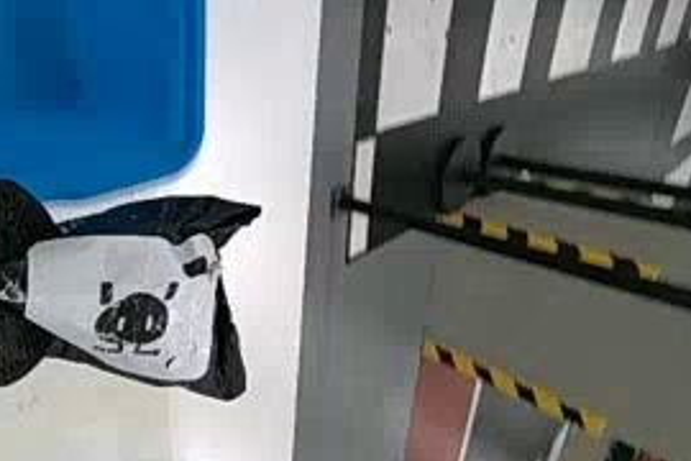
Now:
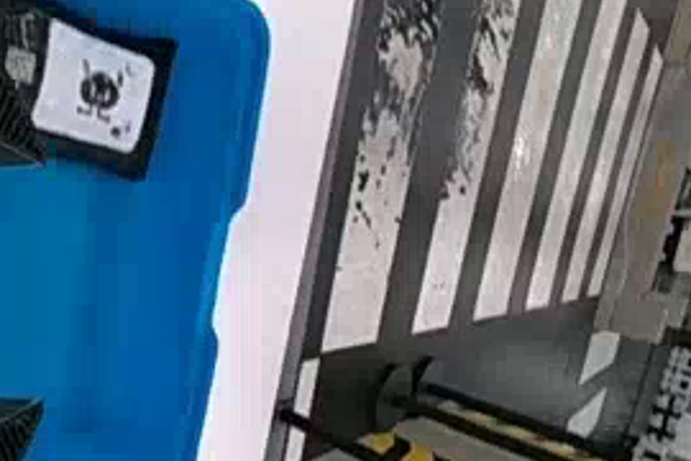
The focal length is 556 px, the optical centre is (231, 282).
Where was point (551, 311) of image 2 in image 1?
[643, 59]
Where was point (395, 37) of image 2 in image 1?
out of view
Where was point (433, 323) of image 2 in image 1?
[503, 87]
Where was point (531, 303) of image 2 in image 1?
[618, 52]
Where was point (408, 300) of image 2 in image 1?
[471, 62]
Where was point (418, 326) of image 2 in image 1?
[485, 91]
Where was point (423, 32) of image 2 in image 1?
out of view
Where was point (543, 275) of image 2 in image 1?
[635, 17]
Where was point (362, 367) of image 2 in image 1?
[423, 144]
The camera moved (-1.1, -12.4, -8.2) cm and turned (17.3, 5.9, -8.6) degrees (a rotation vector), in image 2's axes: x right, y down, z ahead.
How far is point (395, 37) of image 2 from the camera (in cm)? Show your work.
In image 1: out of view, so can't triangulate
Estimated depth ≈ 189.5 cm
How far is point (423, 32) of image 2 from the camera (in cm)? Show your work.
In image 1: out of view, so can't triangulate
Estimated depth ≈ 201.7 cm
